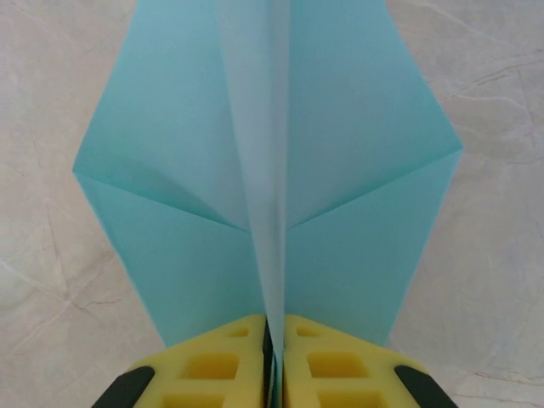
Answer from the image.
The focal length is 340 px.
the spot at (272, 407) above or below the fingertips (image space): below
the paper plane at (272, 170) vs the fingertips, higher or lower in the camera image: higher
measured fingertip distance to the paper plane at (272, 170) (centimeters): 4
